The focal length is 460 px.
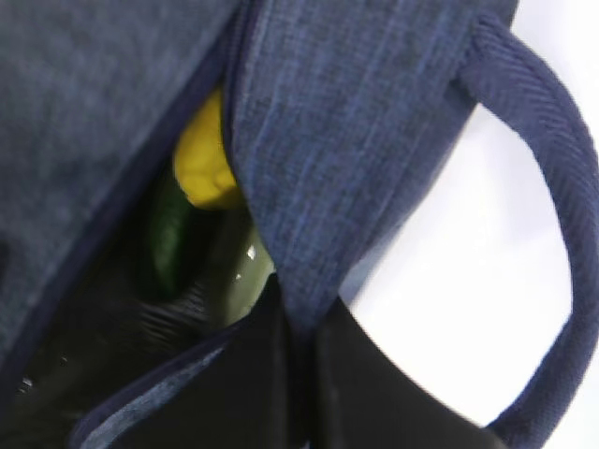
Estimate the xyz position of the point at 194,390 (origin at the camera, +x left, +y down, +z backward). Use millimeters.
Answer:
(16, 27, -69)

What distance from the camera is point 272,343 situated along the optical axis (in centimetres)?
8.3

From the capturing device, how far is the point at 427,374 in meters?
0.283

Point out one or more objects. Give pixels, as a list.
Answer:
- pale green lunch box (245,275)
- handle (552,188)
- dark green cucumber (171,239)
- fruit (205,153)

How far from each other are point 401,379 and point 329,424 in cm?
1.8

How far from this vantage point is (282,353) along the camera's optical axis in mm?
81

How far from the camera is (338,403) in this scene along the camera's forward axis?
0.066 metres

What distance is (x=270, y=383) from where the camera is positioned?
2.80 inches

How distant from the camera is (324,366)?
0.253ft

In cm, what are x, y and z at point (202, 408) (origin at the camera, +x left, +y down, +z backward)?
(1.4, 2.8, -6.4)

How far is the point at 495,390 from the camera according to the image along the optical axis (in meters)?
0.284

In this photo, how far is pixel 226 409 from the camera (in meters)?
0.064
